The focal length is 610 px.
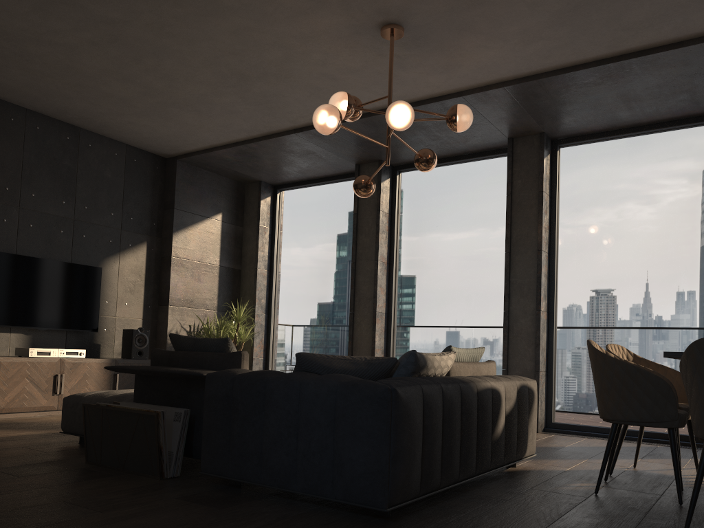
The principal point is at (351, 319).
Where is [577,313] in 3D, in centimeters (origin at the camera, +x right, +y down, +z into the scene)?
(227, -6, 609)

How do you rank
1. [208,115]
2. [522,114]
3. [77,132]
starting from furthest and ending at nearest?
[77,132] → [208,115] → [522,114]

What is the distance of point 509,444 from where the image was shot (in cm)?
358

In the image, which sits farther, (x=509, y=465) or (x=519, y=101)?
(x=519, y=101)

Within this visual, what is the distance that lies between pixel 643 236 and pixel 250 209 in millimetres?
4963

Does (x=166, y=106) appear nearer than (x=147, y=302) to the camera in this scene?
Yes

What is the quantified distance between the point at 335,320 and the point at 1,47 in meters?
4.46

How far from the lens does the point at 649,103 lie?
17.6 ft

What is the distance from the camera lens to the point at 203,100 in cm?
579

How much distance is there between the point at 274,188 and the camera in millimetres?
8450

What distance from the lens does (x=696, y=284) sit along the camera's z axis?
5.53 metres

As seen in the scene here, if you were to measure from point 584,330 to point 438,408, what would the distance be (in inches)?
149

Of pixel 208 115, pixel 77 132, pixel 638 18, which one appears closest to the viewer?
pixel 638 18

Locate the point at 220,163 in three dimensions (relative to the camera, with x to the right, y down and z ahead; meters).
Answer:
(-1.64, -1.94, 7.58)

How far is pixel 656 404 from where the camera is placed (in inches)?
123

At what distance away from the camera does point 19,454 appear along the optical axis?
3.76 metres

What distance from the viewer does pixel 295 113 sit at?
6.02 meters

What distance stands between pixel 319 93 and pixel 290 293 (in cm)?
322

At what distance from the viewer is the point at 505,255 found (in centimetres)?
625

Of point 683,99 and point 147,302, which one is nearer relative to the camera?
point 683,99

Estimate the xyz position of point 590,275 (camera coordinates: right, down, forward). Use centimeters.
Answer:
(238, -44, 605)

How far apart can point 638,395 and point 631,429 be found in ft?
9.56

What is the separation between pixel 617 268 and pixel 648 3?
258 cm
